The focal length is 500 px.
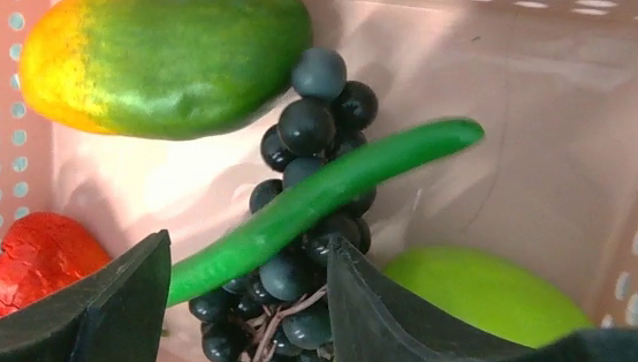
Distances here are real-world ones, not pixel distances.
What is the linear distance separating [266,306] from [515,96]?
4.47 inches

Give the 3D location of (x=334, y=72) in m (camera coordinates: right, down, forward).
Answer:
(0.004, -0.035, 0.162)

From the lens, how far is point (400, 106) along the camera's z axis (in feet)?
0.624

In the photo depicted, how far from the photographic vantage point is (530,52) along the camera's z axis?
171 millimetres

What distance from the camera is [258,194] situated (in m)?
0.183

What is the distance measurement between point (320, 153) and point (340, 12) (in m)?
0.059

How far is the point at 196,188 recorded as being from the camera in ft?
0.764

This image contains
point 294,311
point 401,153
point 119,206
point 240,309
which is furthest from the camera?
point 119,206

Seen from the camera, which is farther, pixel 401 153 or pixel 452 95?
pixel 452 95

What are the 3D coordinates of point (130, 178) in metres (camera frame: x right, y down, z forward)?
(-0.097, -0.001, 0.248)

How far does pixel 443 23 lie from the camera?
0.178 meters

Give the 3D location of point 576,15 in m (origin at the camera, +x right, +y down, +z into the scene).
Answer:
(0.076, -0.049, 0.157)

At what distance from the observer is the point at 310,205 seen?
0.154m

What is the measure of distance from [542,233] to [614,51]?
62 mm

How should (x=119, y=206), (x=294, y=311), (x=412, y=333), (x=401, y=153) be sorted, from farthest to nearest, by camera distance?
(x=119, y=206), (x=294, y=311), (x=401, y=153), (x=412, y=333)

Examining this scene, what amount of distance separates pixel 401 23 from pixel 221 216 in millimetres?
115

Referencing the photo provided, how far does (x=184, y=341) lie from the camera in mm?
258

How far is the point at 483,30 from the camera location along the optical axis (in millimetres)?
174

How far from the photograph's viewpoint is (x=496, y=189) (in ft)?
0.604

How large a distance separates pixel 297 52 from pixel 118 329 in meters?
0.111

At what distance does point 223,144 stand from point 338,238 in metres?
0.098

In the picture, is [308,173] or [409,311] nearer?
[409,311]

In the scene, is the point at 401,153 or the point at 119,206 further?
the point at 119,206
